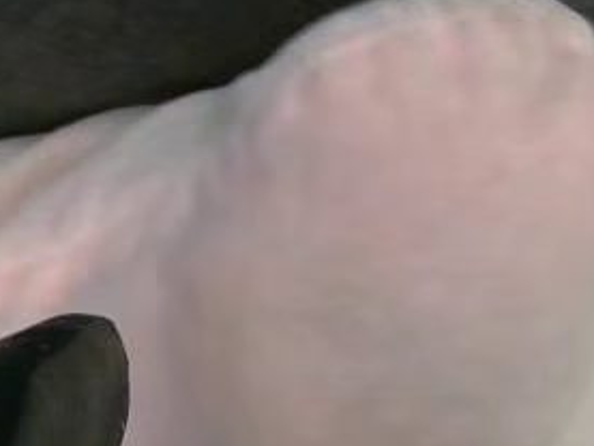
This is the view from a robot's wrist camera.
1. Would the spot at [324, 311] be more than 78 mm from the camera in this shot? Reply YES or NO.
YES
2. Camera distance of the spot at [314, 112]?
14.9 cm from the camera.
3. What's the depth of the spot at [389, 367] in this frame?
15.3 cm or so.
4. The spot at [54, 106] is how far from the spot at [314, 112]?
Around 8.5 cm, point to point.
